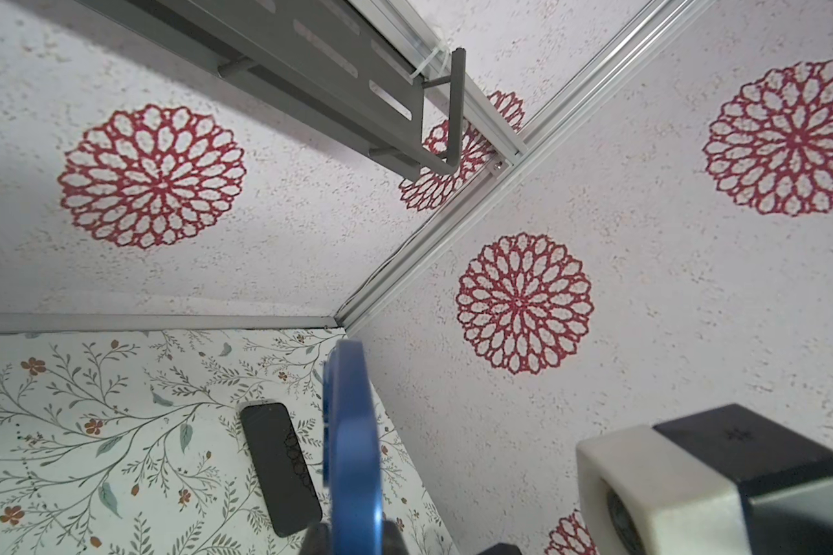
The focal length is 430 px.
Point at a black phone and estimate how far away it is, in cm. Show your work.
Pixel: (287, 486)
Endpoints: (256, 474), (304, 459)
Size in the image = √((304 - 256)² + (474 - 459)²) = 50 px
Actual size ≈ 6.3 cm
Depth = focal length · actual size / size in the image = 430 · 6.3 / 50 = 54.2 cm
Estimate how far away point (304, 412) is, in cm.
60.0
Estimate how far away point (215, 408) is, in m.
0.508
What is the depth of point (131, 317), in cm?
52.2
